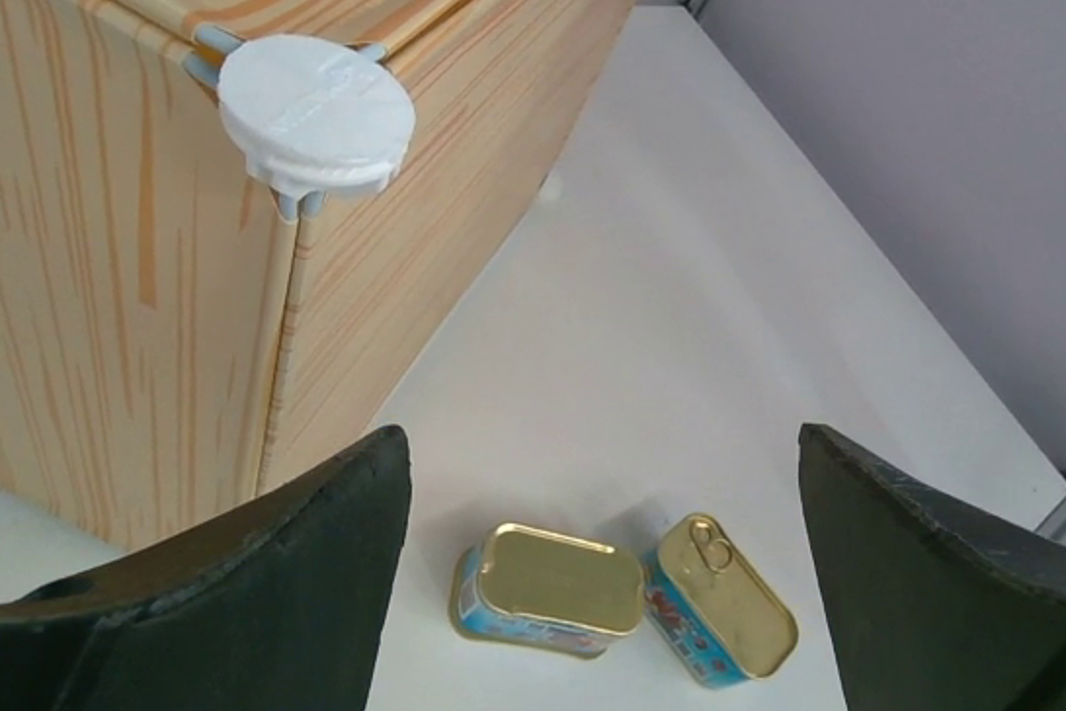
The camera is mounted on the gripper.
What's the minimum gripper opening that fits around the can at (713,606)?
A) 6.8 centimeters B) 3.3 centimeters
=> A
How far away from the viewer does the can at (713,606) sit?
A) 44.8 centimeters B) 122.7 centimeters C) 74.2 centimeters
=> A
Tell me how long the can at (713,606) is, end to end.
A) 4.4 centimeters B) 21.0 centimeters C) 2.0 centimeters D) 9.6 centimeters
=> D
